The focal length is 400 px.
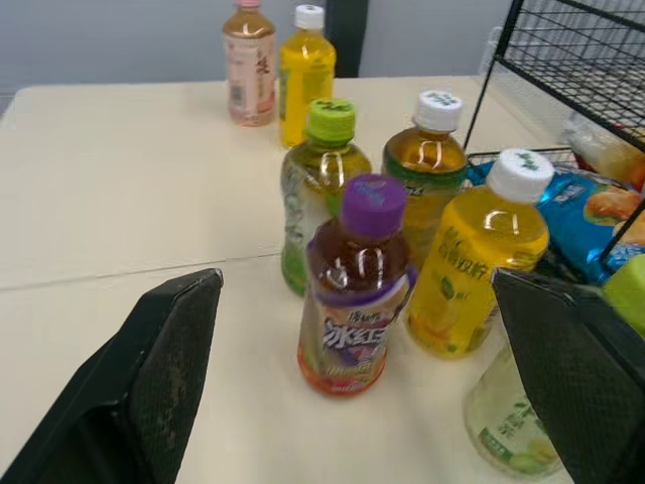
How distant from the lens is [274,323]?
308 millimetres

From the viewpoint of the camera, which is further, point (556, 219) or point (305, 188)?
point (556, 219)

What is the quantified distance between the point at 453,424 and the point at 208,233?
0.261 metres

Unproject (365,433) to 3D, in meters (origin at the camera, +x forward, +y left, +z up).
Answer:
(0.254, -0.026, -0.124)

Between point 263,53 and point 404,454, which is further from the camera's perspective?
point 263,53

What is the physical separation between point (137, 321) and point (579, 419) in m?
0.080

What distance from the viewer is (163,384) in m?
0.066

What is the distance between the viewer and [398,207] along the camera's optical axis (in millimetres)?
181

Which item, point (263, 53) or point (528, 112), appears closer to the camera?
point (263, 53)

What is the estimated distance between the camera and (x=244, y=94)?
0.495m

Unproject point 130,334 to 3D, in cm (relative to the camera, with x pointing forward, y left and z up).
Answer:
(6.6, 3.3, -1.6)

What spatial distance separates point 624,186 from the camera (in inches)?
13.40

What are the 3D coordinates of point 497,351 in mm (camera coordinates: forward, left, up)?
(304, -134, -85)

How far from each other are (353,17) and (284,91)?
0.431 meters

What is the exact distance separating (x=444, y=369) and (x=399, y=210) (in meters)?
0.161

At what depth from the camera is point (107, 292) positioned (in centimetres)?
31.7

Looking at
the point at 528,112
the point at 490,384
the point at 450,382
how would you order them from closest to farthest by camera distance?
the point at 490,384
the point at 450,382
the point at 528,112

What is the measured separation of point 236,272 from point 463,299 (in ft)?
0.621

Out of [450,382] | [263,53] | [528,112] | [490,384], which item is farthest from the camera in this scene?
[528,112]

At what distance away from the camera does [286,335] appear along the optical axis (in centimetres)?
30.0

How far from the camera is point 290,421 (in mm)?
255

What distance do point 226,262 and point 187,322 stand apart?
0.916ft

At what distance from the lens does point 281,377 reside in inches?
10.88
